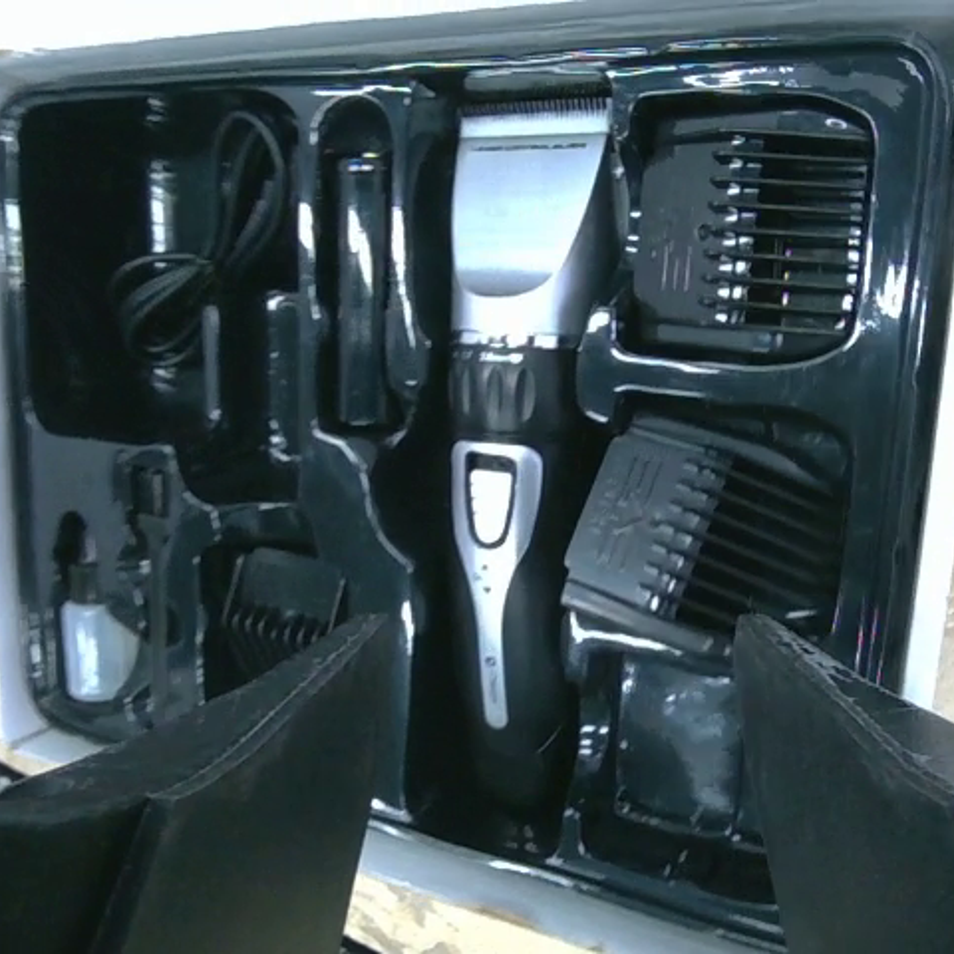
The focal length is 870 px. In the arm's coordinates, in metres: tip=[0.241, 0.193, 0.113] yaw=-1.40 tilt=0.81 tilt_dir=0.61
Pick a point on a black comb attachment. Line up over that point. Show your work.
Black comb attachment: at (750, 253)
Spot straight below the gripper: (644, 589)
Error right in the image ≈ 0.022 m
Error up in the image ≈ 0.070 m
Image right, in the arm's axes = (cos(yaw), sin(yaw)) = (cos(-1.40), sin(-1.40)) = (0.170, -0.985)
Image up, in the arm's axes = (-sin(yaw), cos(yaw)) = (0.985, 0.170)
Move = error right × image right + error up × image up = 0.022 × (0.170, -0.985) + 0.070 × (0.985, 0.170) = (0.073, -0.010) m
New position = tip + move = (0.241, 0.193) + (0.073, -0.010) = (0.314, 0.183) m
Distance to move = √(0.073² + (-0.010)²) = 0.074 m
Already lined up (within 0.02 m)? 0.074 ≥ 0.02, so no
